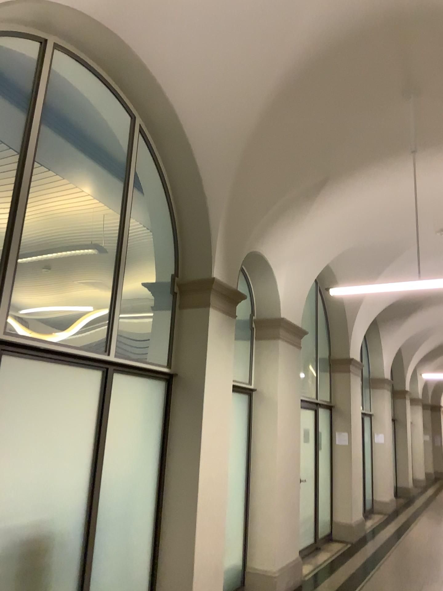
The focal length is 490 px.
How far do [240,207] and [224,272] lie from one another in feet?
2.11

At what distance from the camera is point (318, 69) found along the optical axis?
3.96 m

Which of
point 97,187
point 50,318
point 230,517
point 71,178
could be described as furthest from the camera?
point 230,517

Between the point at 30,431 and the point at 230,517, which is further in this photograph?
the point at 230,517

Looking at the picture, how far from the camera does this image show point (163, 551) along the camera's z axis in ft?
12.9

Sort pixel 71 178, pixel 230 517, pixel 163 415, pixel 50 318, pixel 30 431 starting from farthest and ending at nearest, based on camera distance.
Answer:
pixel 230 517 → pixel 163 415 → pixel 71 178 → pixel 50 318 → pixel 30 431

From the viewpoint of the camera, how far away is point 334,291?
446 centimetres

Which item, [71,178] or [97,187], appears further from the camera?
[97,187]

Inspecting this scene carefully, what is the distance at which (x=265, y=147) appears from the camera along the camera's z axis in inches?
176

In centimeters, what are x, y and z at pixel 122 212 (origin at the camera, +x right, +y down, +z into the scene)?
(-80, -62, 397)

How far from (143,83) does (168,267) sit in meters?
1.69

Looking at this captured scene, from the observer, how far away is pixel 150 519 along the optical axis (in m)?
3.99

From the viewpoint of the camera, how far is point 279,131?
4410 millimetres

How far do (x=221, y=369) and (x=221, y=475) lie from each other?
0.93 meters

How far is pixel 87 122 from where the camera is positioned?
4.55m

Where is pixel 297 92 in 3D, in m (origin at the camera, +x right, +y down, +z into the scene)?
(0.65, -1.65, 4.12)

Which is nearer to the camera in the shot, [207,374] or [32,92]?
[32,92]

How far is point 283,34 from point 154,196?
174 centimetres

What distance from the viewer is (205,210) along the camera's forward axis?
4.50m

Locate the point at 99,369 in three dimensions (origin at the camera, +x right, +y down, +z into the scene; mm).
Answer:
(-883, 583, 3568)

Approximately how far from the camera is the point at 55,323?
3.22 metres

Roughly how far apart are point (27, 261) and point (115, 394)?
4.13 feet

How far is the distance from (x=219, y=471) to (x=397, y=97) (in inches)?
146
